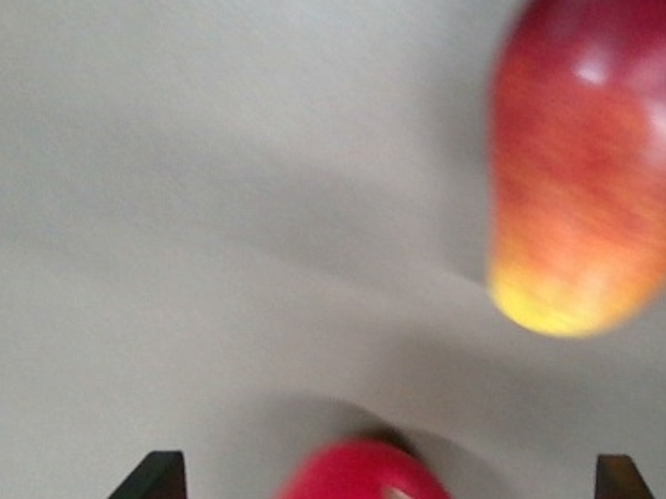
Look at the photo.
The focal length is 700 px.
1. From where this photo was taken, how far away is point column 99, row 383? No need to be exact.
30 cm
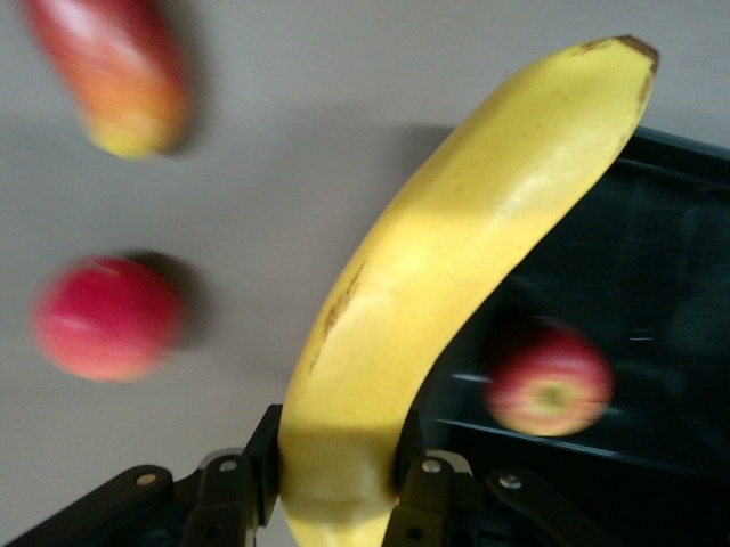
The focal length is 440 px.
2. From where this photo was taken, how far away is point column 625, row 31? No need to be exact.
26 cm
